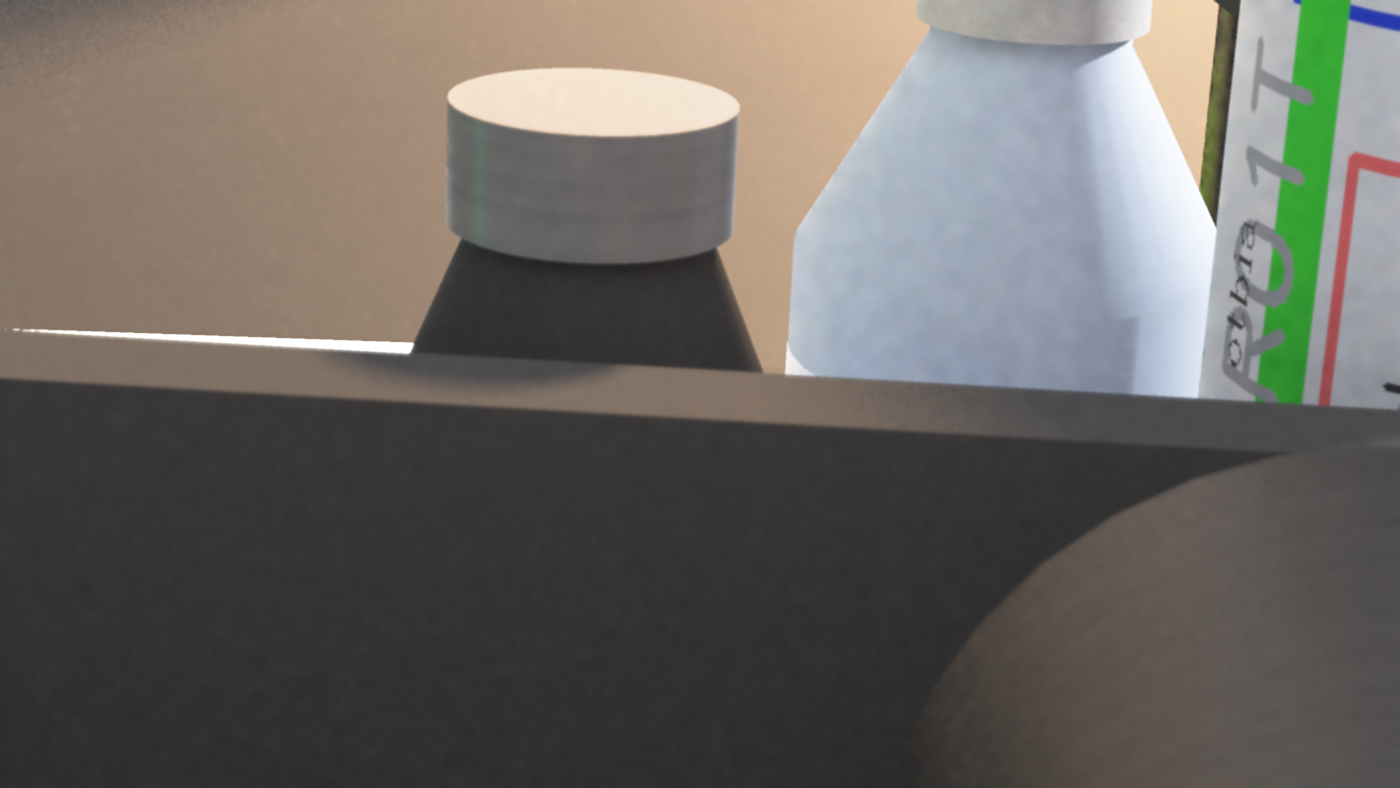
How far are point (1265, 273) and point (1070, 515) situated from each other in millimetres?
73

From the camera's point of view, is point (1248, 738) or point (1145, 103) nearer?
point (1248, 738)

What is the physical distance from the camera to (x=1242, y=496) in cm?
19.4

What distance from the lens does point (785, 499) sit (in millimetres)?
248

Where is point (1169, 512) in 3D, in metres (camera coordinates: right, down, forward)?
(0.032, 0.008, 0.196)

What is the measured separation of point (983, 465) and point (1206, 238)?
0.416 feet

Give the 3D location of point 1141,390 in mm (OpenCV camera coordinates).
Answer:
(55, 0, 355)

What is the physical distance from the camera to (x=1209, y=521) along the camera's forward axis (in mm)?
192

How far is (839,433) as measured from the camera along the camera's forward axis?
9.66 inches

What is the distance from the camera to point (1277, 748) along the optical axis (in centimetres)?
16.7

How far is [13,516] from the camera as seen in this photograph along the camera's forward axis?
25.1cm

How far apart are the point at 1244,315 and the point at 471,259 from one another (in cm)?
8.8

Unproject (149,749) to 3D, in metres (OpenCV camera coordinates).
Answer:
(-0.050, 0.032, 0.258)

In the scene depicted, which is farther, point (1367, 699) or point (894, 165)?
point (894, 165)

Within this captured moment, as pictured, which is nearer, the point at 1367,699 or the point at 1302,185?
the point at 1367,699

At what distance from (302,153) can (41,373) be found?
562 mm

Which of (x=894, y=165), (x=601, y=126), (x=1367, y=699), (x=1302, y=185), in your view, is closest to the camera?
(x=1367, y=699)

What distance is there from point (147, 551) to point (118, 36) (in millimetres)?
714

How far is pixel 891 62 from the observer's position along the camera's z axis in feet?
3.136

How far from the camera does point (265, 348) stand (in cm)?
25.8

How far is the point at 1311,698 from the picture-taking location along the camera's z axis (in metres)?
0.170

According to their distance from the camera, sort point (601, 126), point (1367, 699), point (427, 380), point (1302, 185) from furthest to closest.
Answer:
point (1302, 185), point (601, 126), point (427, 380), point (1367, 699)

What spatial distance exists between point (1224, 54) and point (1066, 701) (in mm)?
303
